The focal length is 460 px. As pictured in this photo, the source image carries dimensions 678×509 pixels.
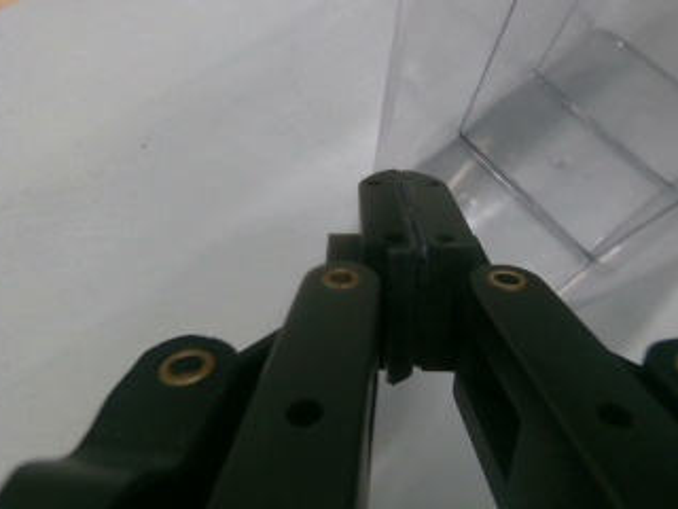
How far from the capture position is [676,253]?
135 millimetres

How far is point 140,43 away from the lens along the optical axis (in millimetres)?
162

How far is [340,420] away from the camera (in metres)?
0.053

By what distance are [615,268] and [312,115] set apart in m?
0.106

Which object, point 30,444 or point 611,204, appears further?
point 611,204

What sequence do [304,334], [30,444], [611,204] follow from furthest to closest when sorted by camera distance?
1. [611,204]
2. [30,444]
3. [304,334]

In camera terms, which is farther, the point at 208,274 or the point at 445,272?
the point at 208,274

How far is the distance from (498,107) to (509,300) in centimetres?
10.3

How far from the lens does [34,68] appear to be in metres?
0.156

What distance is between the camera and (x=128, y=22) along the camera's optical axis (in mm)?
165

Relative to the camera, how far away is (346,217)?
13.8 cm

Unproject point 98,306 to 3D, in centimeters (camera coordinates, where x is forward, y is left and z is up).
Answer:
(12.6, 6.4, -1.4)

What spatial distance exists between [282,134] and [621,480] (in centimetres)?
13.0

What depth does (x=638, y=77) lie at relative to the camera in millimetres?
160

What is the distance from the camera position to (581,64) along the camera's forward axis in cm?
16.2

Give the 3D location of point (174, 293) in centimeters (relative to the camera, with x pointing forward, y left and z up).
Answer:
(12.7, 4.4, -1.1)

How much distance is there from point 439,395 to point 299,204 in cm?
6.7

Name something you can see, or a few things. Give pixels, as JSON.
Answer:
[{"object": "clear box", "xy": [564, 136]}]
